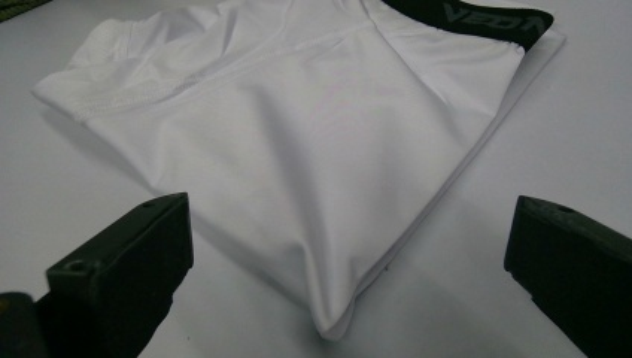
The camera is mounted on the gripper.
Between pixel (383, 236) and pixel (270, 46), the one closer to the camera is pixel (383, 236).
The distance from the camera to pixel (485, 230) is 12.6 cm.
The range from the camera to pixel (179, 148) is 15.9 cm.
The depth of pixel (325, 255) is 11.2 cm.
